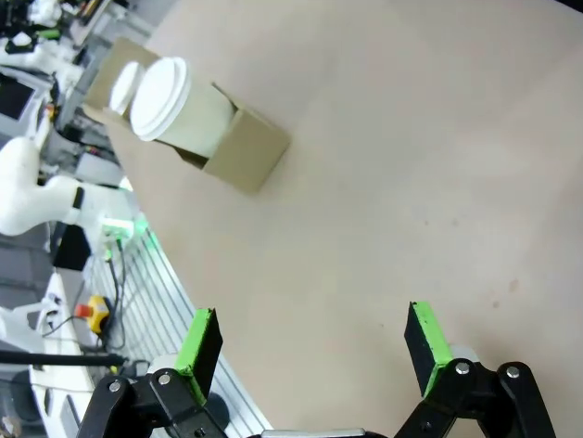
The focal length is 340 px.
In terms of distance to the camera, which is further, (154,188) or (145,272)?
(145,272)

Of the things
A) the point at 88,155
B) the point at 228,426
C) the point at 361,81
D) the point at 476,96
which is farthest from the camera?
the point at 88,155

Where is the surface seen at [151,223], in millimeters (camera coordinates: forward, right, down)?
(548, -242, 6)

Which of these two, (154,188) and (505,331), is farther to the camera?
(154,188)

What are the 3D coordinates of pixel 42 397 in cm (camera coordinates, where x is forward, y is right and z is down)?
(85.2, -91.4, 64.2)

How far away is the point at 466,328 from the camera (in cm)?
25.1

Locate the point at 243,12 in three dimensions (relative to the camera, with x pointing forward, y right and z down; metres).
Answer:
(0.553, -0.092, -0.393)

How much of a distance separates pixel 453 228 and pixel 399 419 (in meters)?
0.183

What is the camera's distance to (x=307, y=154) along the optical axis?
390mm

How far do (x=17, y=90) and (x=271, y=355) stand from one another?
3.107 m

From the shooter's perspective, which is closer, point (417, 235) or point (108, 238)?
point (417, 235)

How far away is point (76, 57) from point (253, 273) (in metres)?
2.570

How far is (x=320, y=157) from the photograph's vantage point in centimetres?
37.8

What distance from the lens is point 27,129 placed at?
7.766 feet

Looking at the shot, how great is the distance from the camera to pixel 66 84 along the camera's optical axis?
1.650 m

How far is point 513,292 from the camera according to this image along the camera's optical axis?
0.770 ft

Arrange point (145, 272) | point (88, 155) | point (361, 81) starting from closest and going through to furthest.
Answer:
point (361, 81) → point (145, 272) → point (88, 155)

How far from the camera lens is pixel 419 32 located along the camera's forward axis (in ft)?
1.108

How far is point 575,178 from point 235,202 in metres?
0.391

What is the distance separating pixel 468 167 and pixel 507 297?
0.123m

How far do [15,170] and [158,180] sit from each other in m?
0.380

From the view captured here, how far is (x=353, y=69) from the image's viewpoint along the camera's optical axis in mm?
380

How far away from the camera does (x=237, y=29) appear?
54.4cm
